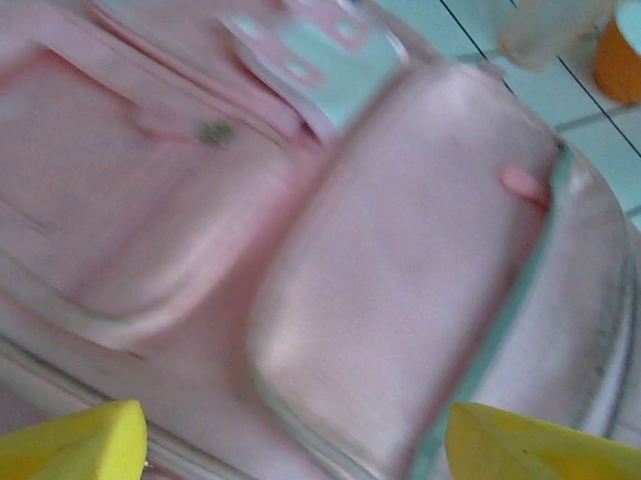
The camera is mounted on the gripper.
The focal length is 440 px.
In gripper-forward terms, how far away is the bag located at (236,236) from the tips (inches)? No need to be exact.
Approximately 3 inches

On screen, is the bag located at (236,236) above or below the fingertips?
Above

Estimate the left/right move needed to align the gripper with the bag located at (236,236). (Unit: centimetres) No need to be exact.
Left 2 centimetres

